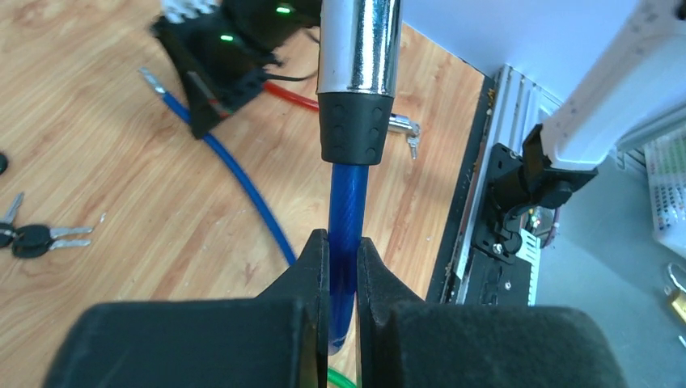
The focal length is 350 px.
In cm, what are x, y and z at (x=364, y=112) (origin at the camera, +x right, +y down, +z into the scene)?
(0.5, -2.5, 10.4)

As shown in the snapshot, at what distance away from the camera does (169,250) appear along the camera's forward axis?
346 millimetres

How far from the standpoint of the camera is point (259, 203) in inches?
15.46

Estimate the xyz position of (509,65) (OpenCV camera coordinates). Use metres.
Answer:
(0.317, -0.263, 0.688)

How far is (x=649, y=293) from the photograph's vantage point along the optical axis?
57.7 centimetres

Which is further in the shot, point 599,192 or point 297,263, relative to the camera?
point 599,192

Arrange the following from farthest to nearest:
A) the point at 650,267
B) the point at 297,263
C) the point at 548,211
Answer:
1. the point at 650,267
2. the point at 548,211
3. the point at 297,263

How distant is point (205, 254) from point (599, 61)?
0.42 metres

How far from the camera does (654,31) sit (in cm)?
25.2

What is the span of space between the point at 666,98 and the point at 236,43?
362mm

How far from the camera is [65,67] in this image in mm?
376

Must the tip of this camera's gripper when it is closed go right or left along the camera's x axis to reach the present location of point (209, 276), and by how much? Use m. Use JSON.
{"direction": "left", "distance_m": 0.140}

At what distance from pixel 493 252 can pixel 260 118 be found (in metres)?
0.36

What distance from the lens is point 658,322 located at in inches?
21.98

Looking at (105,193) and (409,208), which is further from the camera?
(409,208)

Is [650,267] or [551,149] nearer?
[551,149]

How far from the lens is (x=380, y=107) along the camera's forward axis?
10.6 cm

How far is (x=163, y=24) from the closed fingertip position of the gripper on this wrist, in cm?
26.2

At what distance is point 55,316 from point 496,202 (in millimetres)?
524

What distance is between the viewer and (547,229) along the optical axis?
0.55 metres

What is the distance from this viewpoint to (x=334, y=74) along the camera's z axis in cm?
10.2

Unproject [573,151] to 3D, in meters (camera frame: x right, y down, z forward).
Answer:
(0.238, -0.049, 0.368)

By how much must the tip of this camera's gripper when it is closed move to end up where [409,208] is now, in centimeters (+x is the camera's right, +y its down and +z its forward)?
(8.2, -0.3, 32.1)

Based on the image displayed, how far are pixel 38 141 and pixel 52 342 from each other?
193 millimetres

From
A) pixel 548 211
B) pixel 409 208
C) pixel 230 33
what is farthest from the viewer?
pixel 548 211

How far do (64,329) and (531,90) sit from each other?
0.79m

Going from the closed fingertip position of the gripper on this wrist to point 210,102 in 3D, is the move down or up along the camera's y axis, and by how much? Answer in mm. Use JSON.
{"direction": "up", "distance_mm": 106}
